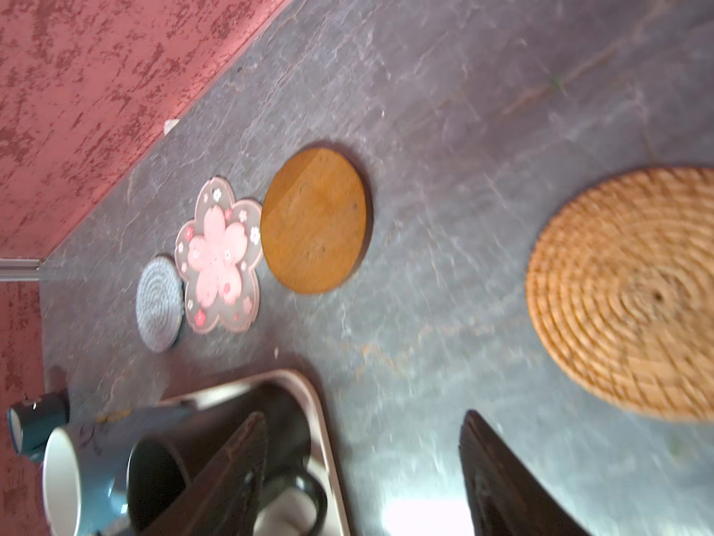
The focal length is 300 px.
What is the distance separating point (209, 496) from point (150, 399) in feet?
1.356

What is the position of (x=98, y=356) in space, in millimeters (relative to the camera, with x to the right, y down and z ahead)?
(-404, 128, 475)

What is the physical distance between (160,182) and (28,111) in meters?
0.142

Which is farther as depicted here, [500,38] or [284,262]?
[284,262]

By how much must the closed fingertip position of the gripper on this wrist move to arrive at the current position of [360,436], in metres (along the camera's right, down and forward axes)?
(0.001, 0.068, 0.130)

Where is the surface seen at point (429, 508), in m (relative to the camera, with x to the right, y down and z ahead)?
(0.048, 0.146, 0.198)

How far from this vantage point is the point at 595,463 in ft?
0.506

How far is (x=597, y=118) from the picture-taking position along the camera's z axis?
0.506ft

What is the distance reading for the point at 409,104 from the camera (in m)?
0.209

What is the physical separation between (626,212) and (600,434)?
10.5cm

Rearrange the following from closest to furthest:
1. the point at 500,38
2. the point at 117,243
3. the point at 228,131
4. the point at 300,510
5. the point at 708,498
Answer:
the point at 708,498
the point at 500,38
the point at 300,510
the point at 228,131
the point at 117,243

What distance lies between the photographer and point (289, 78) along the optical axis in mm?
270

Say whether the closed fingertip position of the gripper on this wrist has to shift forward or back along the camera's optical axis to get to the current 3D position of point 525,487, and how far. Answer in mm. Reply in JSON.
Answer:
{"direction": "back", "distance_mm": 30}

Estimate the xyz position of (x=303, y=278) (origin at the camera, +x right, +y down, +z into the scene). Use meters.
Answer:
(-0.044, 0.008, 0.244)

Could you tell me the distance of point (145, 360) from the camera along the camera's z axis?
0.398 m

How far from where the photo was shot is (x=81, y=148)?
0.407m

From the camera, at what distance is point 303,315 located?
258mm

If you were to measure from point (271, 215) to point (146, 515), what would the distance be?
21.7 centimetres

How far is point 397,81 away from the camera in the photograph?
21.4cm

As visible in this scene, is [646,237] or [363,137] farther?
[363,137]

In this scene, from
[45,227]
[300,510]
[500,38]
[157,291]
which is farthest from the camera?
[45,227]

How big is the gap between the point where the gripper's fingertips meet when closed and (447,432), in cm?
12.2

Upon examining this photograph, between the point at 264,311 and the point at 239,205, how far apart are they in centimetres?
10.1

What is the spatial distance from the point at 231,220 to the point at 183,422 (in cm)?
17.5

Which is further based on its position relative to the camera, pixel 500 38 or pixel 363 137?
pixel 363 137

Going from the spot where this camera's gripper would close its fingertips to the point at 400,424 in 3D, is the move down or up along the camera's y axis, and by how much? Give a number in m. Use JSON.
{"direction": "down", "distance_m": 0.052}

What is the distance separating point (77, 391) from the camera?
51.5cm
